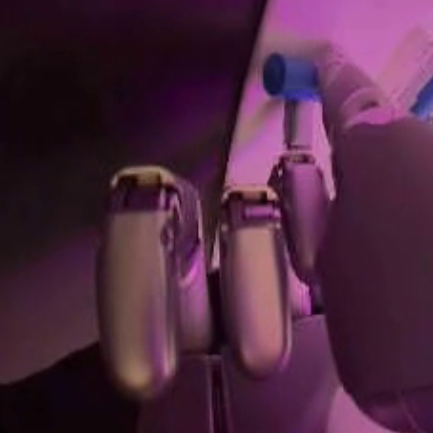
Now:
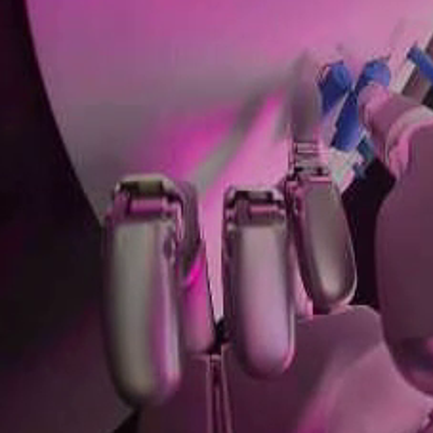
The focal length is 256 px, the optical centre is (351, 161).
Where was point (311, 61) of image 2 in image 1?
[419, 37]
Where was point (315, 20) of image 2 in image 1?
out of view
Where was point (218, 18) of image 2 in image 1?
out of view
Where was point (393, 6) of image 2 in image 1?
out of view
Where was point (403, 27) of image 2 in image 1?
out of view
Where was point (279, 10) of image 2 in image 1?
out of view
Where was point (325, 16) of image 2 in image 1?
out of view
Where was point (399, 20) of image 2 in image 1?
out of view
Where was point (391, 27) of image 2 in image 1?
out of view
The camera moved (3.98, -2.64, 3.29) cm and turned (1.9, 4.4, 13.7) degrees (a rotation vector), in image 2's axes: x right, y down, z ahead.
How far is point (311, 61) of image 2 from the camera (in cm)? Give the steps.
In image 1: (419, 37)
Lens distortion: too large to triangulate
Depth ≈ 13.8 cm
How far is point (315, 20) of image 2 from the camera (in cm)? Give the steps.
In image 1: out of view, so can't triangulate
Depth ≈ 11.8 cm
